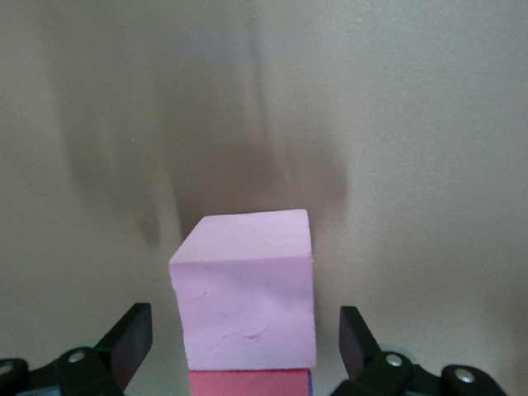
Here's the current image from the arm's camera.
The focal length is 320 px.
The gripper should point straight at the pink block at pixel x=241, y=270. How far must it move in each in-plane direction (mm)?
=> 0 left / 36 up
